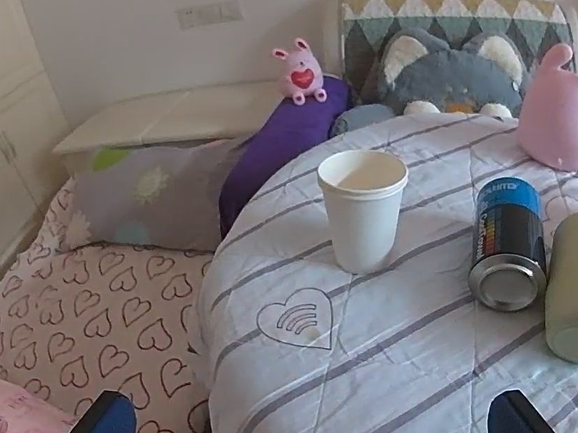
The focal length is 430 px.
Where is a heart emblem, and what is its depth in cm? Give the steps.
Pixel: (301, 320)
Opposite edges: (258, 316), (331, 319)
Span in pixels = √((331 − 258)² + (319 − 316)²) = 73 px
Real span ≈ 6.2 cm
Depth = focal length × real span / span in pixels = 430 × 6.2 / 73 = 36.5 cm
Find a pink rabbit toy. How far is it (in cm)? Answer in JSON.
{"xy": [560, 129], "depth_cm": 42.2}
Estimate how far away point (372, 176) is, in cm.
35.6
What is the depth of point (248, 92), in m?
1.411
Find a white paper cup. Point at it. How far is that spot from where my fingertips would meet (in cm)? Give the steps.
Where the fingertips would meet: at (308, 383), depth ≈ 13.1 cm
White paper cup: at (362, 176), depth ≈ 35.9 cm
Ahead = object depth − fingertip depth = 35.9 − 13.1 = 22.8 cm
Right of the fingertips ≈ 4.6 cm
Down from the fingertips ≈ -11.6 cm
Distance = √(ahead² + right² + down²) = √(22.8² + 4.6² + (-11.6)²) = 26.0 cm
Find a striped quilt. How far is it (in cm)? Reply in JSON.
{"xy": [354, 390], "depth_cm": 29.9}
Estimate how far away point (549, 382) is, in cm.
27.3
